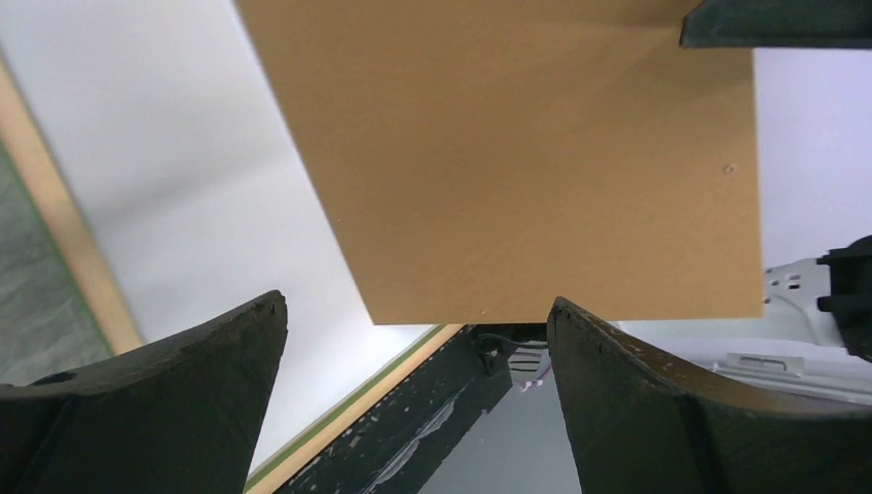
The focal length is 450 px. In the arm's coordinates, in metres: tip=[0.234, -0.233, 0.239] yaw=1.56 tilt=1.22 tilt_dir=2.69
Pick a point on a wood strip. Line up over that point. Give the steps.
Wood strip: pixel (28, 151)
Spot straight below the gripper: (168, 301)
Gap right in the picture ~ -0.079 m
Gap up in the picture ~ 0.079 m
Picture right, in the arm's axes = (cos(yaw), sin(yaw)) = (cos(1.56), sin(1.56)) = (0.011, 1.000)
Picture up, in the arm's axes = (-sin(yaw), cos(yaw)) = (-1.000, 0.011)
Move = gap right * picture right + gap up * picture up = -0.079 * (0.011, 1.000) + 0.079 * (-1.000, 0.011) = (-0.080, -0.078) m
Target = tip + move = (0.234, -0.233) + (-0.080, -0.078) = (0.154, -0.311) m
Distance to move = sqrt((-0.080)**2 + (-0.078)**2) = 0.112 m
Already lined up (within 0.02 m)? 0.112 >= 0.02, so no
